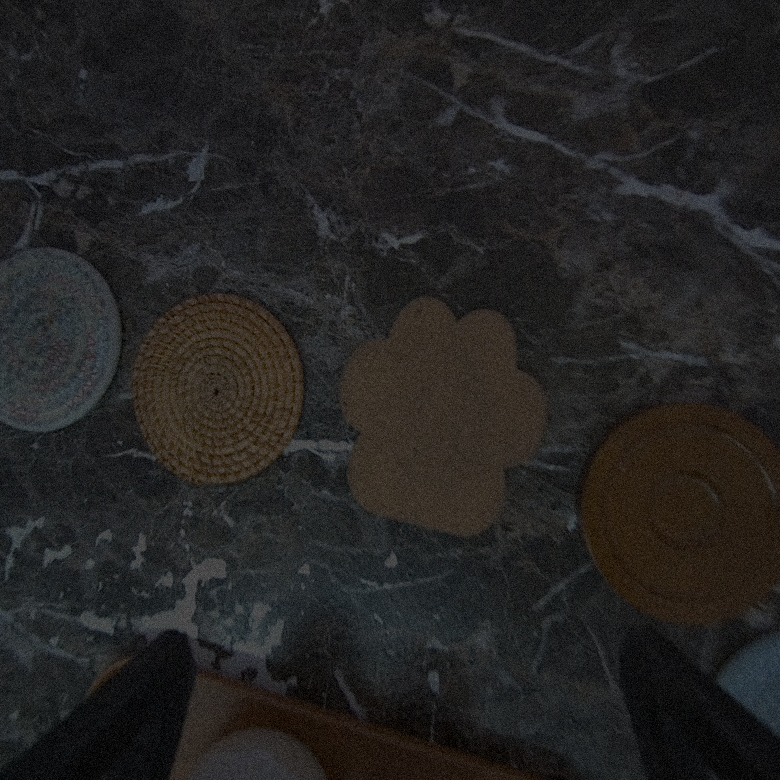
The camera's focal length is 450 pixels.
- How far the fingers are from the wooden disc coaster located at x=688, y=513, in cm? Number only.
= 21.1
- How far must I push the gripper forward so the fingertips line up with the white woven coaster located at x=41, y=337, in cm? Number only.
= 20.4
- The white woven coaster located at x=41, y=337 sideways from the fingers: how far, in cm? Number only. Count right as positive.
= -22.2
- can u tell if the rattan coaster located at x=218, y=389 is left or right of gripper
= left
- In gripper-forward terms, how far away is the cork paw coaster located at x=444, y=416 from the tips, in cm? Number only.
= 15.9
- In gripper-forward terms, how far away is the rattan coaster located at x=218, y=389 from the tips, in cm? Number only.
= 18.2
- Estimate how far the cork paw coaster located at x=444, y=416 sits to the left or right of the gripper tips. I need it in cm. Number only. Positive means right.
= 2.5
